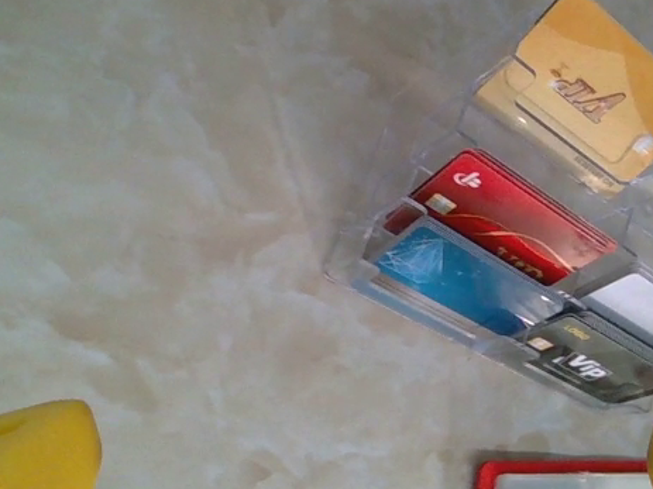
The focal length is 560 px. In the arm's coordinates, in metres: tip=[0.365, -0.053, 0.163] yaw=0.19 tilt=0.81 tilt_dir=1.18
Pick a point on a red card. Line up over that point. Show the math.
Red card: at (505, 220)
Going straight down, the gripper lands at: (183, 379)
Offset right in the picture: about 0.115 m
Offset up in the picture: about 0.067 m
Picture right, in the arm's axes = (cos(yaw), sin(yaw)) = (cos(0.19), sin(0.19)) = (0.982, 0.189)
Picture up, in the arm's axes = (-sin(yaw), cos(yaw)) = (-0.189, 0.982)
Move = offset right * picture right + offset up * picture up = 0.115 * (0.982, 0.189) + 0.067 * (-0.189, 0.982) = (0.100, 0.088) m
Target = tip + move = (0.365, -0.053) + (0.100, 0.088) = (0.465, 0.035) m
Length of the move = sqrt(0.100^2 + 0.088^2) = 0.133 m
Lined up before the move (within 0.02 m)? 0.133 >= 0.02, so no
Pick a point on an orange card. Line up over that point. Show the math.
Orange card: at (611, 79)
Going straight down, the gripper lands at: (183, 379)
Offset right in the picture: about 0.132 m
Offset up in the picture: about 0.117 m
Picture right, in the arm's axes = (cos(yaw), sin(yaw)) = (cos(0.19), sin(0.19)) = (0.982, 0.189)
Picture up, in the arm's axes = (-sin(yaw), cos(yaw)) = (-0.189, 0.982)
Move = offset right * picture right + offset up * picture up = 0.132 * (0.982, 0.189) + 0.117 * (-0.189, 0.982) = (0.108, 0.140) m
Target = tip + move = (0.365, -0.053) + (0.108, 0.140) = (0.473, 0.087) m
Length of the move = sqrt(0.108^2 + 0.140^2) = 0.177 m
Lined up before the move (within 0.02 m)? 0.177 >= 0.02, so no
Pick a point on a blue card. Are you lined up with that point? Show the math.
Blue card: at (456, 276)
Going straight down, the gripper lands at: (183, 379)
Offset right in the picture: about 0.105 m
Offset up in the picture: about 0.044 m
Picture right, in the arm's axes = (cos(yaw), sin(yaw)) = (cos(0.19), sin(0.19)) = (0.982, 0.189)
Picture up, in the arm's axes = (-sin(yaw), cos(yaw)) = (-0.189, 0.982)
Move = offset right * picture right + offset up * picture up = 0.105 * (0.982, 0.189) + 0.044 * (-0.189, 0.982) = (0.095, 0.063) m
Target = tip + move = (0.365, -0.053) + (0.095, 0.063) = (0.460, 0.010) m
Length of the move = sqrt(0.095^2 + 0.063^2) = 0.114 m
Lined up (within 0.02 m)? 0.114 >= 0.02, so no
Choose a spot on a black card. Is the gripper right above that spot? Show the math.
Black card: at (597, 368)
Going straight down, the gripper lands at: (183, 379)
Offset right in the picture: about 0.200 m
Offset up in the picture: about 0.002 m
Picture right, in the arm's axes = (cos(yaw), sin(yaw)) = (cos(0.19), sin(0.19)) = (0.982, 0.189)
Picture up, in the arm's axes = (-sin(yaw), cos(yaw)) = (-0.189, 0.982)
Move = offset right * picture right + offset up * picture up = 0.200 * (0.982, 0.189) + 0.002 * (-0.189, 0.982) = (0.196, 0.040) m
Target = tip + move = (0.365, -0.053) + (0.196, 0.040) = (0.561, -0.013) m
Length of the move = sqrt(0.196^2 + 0.040^2) = 0.200 m
Lined up (within 0.02 m)? 0.200 >= 0.02, so no
